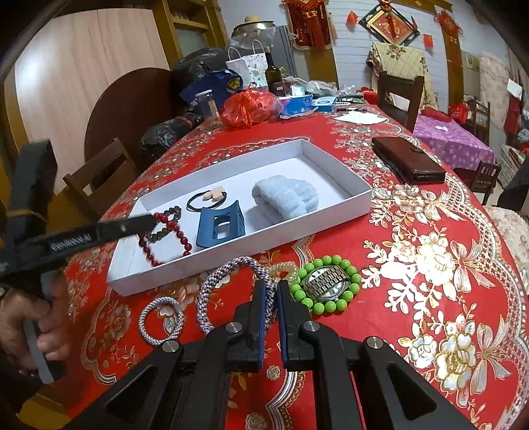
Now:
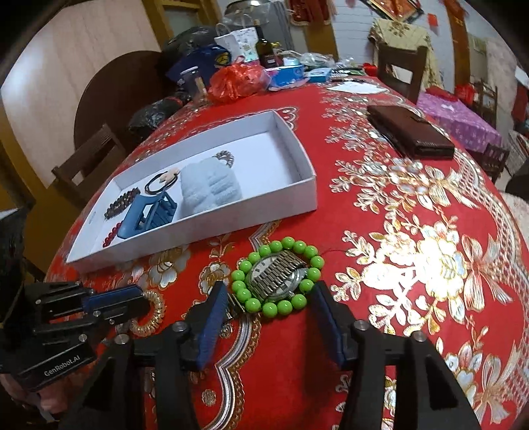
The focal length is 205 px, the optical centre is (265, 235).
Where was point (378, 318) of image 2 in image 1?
[394, 298]
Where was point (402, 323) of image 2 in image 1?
[412, 301]
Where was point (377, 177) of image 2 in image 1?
[384, 200]
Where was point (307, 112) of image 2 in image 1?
[320, 142]
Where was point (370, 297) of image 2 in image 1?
[387, 284]
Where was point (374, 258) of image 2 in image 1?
[387, 258]
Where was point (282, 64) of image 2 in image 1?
[289, 91]
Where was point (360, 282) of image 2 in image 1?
[379, 274]
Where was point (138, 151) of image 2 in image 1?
[155, 169]
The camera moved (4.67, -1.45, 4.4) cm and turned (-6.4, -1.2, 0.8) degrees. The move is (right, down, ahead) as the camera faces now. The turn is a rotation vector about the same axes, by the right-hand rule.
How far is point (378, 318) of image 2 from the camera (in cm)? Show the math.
In image 1: (394, 298)
Lens distortion: too large to triangulate
Estimated depth ~ 10.5 cm
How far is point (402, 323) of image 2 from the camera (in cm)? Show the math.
In image 1: (412, 301)
Lens distortion: too large to triangulate
Estimated depth ~ 9.7 cm
